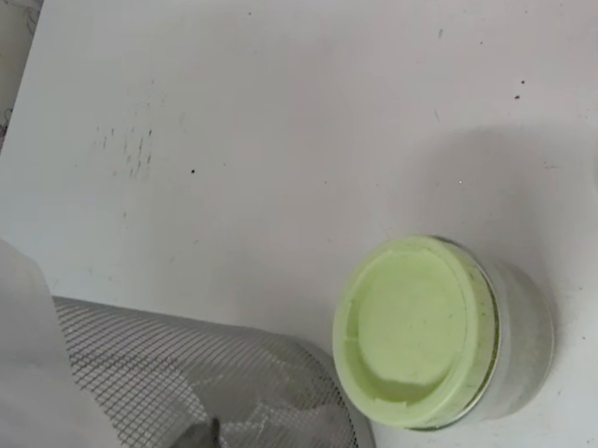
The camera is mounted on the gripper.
Give me the range from the camera to the point at [228, 261]. Give it in m. Just the number. Answer: 0.519
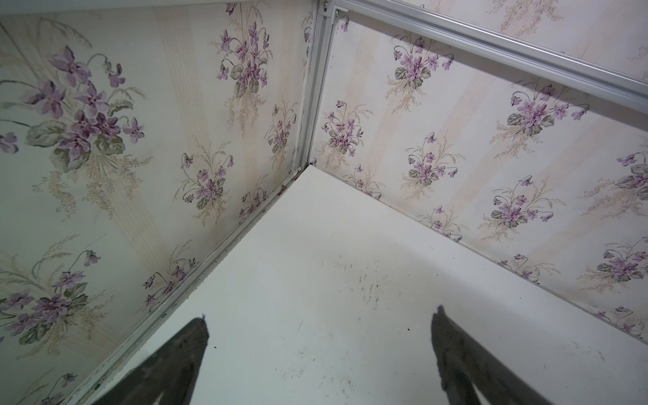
Give me the range from the camera to the point at [348, 44]. Give it in m. Just the number. Answer: 0.479
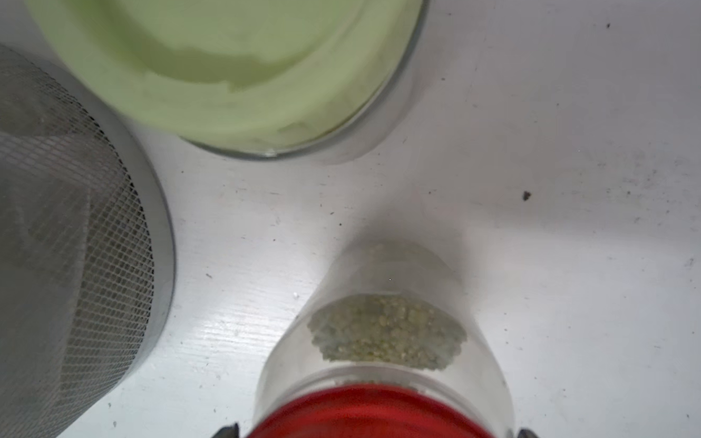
Give me the range from the camera to the point at [545, 344]. Give it in m. Just the number. Answer: 0.177
